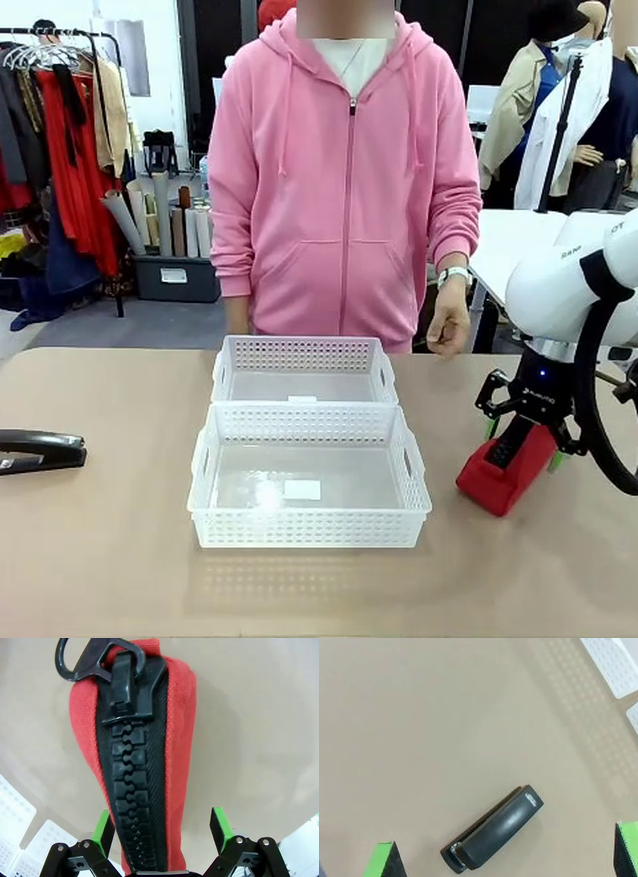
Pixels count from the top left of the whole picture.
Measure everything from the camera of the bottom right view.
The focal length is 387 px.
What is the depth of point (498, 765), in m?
0.451
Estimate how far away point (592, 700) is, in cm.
51.6
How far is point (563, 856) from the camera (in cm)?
43.9
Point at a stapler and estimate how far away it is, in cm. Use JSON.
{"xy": [494, 828], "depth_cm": 37.9}
